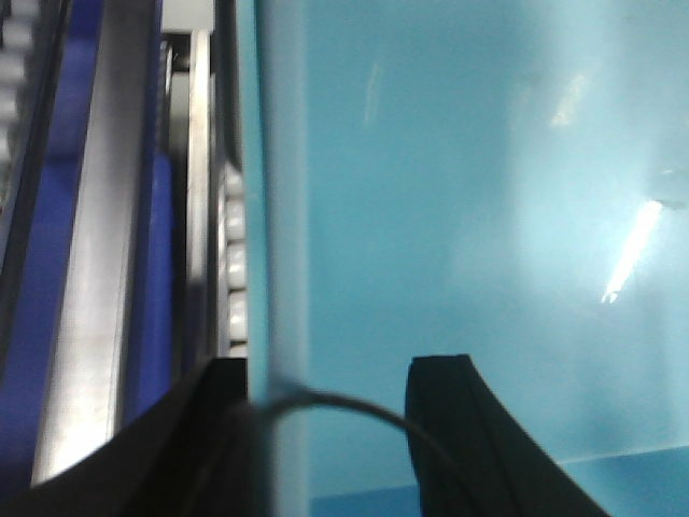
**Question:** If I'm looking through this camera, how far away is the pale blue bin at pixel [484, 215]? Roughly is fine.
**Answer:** From where the picture was taken, the pale blue bin at pixel [484, 215] is about 8 inches away.

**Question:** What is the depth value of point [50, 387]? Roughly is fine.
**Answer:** Point [50, 387] lies at roughly 10 inches from the camera.

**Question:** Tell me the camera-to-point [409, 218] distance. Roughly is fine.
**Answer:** From the lens, point [409, 218] is about 8 inches away.

